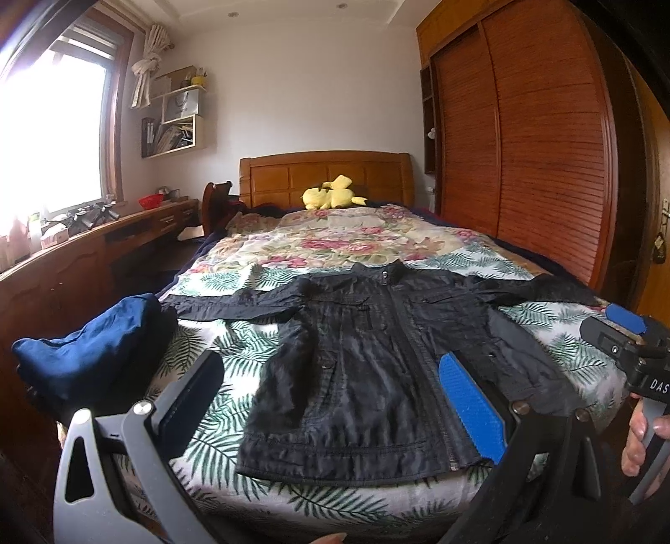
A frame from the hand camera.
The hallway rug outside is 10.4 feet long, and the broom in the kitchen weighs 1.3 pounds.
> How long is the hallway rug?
The hallway rug is 10.4 feet long.
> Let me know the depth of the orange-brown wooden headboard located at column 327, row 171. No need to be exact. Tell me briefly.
7 ft, roughly.
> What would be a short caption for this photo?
Dark jacket spread on a bed
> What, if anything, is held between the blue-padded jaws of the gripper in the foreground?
Nothing
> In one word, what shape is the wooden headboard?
Rectangular
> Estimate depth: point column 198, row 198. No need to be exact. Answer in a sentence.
It's 7 ft away.
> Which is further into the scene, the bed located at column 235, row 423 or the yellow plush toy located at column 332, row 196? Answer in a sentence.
The yellow plush toy is the farther one.
